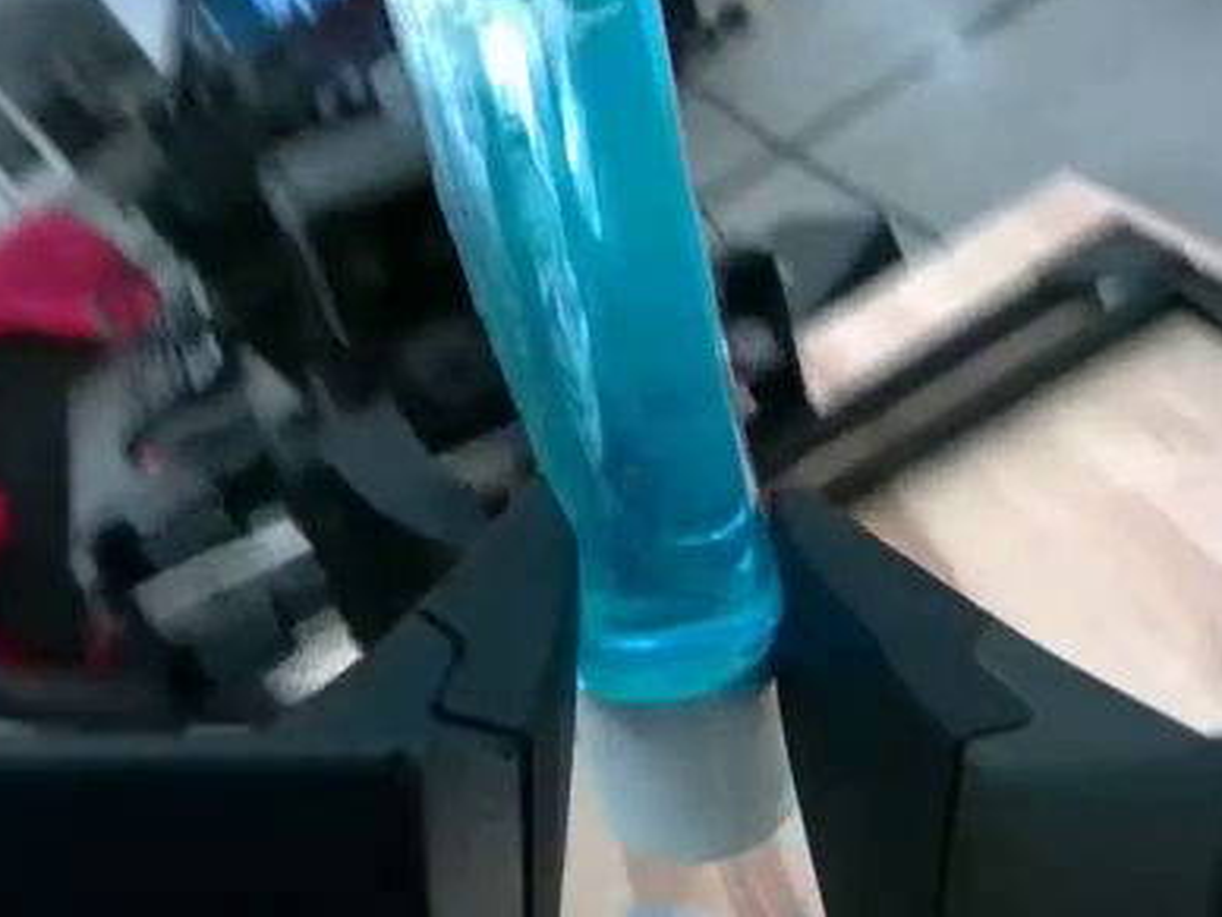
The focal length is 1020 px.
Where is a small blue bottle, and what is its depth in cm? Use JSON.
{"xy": [524, 1], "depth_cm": 7.9}
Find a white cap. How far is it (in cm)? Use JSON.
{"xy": [685, 761], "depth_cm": 9.7}
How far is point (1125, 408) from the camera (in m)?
0.537
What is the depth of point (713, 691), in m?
0.093
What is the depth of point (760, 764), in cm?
9.9
